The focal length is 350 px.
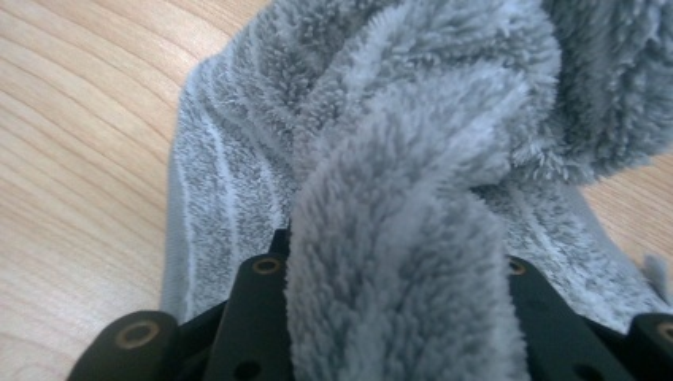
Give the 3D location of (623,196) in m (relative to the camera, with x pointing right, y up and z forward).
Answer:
(0.098, -0.002, 0.117)

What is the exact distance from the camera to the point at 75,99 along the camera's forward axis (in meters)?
0.123

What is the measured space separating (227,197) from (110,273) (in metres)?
0.050

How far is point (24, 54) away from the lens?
12.6cm

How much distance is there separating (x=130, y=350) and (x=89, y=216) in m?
0.076

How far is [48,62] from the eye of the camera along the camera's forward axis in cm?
12.6

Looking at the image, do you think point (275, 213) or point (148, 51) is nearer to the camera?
point (275, 213)

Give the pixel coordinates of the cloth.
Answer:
(413, 119)

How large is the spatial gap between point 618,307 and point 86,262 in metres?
0.167

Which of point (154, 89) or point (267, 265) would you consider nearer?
point (267, 265)

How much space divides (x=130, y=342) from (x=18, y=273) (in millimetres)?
86

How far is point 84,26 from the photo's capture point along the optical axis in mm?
128

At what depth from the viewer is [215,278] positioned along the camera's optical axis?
0.102 m

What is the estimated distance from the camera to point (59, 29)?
0.419ft

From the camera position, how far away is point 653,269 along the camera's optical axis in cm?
10.5

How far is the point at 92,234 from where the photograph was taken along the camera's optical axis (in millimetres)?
116

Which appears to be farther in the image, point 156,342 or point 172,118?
point 172,118

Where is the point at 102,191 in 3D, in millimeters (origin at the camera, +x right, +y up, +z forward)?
(-80, 0, 118)
